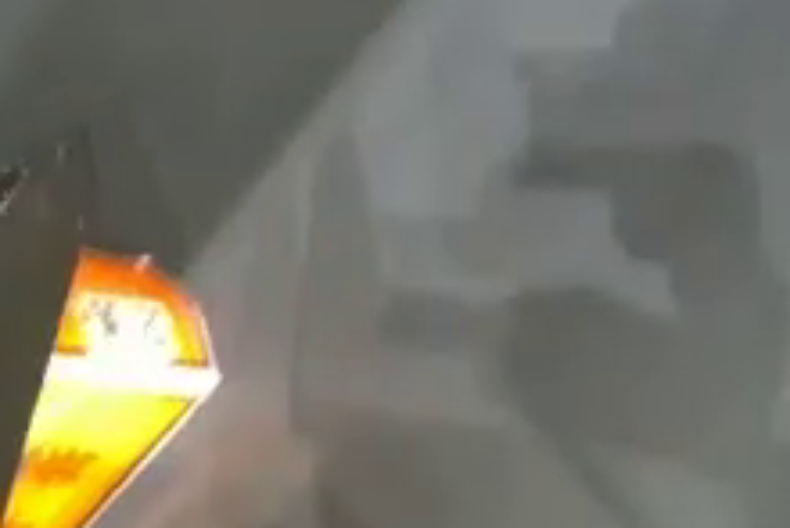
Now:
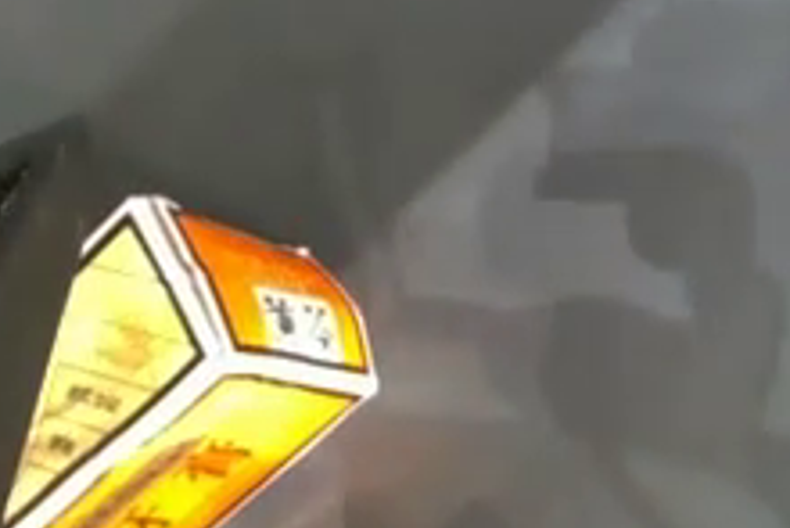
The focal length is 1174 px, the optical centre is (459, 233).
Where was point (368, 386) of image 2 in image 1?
[208, 383]
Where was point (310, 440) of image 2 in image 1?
[158, 439]
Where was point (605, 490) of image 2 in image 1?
[424, 455]
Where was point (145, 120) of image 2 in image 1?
out of view
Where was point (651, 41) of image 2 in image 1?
[442, 27]
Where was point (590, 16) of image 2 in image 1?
[387, 9]
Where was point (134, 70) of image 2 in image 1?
out of view
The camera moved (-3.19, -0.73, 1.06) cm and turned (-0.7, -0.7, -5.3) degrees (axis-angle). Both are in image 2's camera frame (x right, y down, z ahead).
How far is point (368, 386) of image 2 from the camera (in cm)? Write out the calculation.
In image 1: (208, 383)
Lens distortion: small
Corrected for the turn = (208, 383) rotated by (0.7, 0.7, 5.3) degrees = (211, 345)
Disparity in x = 211 − 368 = -157 px
Pixels from centre = 211 − 459 = -248 px
Depth = (focal length × move right − pixels from centre × move ahead) ÷ disparity = (1174 × (-3.19) − (-248) × 1.06) ÷ (-157) = (-3745.06 − (-262.88)) ÷ (-157) = -3482.18 ÷ (-157) = 22.2 cm
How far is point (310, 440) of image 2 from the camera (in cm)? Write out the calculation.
In image 1: (158, 439)
Lens distortion: small
Corrected for the turn = (158, 439) rotated by (0.7, 0.7, 5.3) degrees = (157, 396)
Disparity in x = 157 − 310 = -153 px
Pixels from centre = 157 − 459 = -302 px
Depth = (focal length × move right − pixels from centre × move ahead) ÷ disparity = (1174 × (-3.19) − (-302) × 1.06) ÷ (-153) = (-3745.06 − (-320.12)) ÷ (-153) = -3424.94 ÷ (-153) = 22.4 cm
